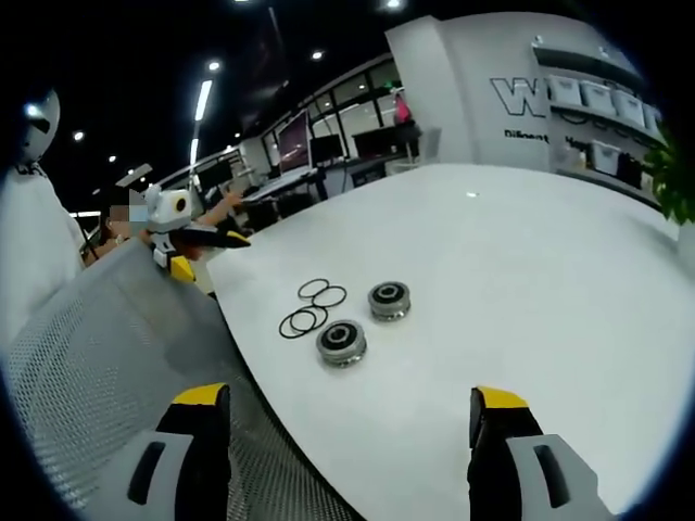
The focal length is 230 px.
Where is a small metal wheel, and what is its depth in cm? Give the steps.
Pixel: (341, 342)
Edge pixels: (317, 343), (366, 343)
Span in pixels = 366 - 317 = 49 px
True span ≈ 4.1 cm
Depth = focal length * true span / span in pixels = 230 * 4.1 / 49 = 19.2 cm
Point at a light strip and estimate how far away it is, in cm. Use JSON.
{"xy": [199, 114], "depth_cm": 238.3}
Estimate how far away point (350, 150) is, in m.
3.96
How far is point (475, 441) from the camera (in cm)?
6.5
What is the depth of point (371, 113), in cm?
322.3
